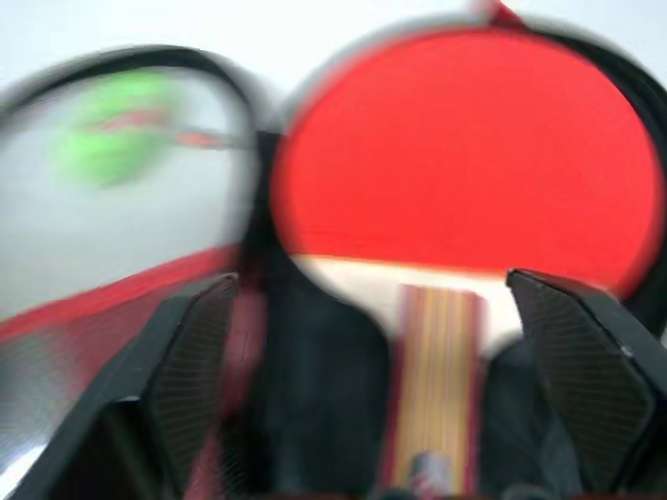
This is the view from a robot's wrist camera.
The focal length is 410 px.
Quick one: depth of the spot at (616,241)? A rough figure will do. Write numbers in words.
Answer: seventeen centimetres
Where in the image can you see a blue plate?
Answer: not in the image
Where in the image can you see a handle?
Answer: (437,354)
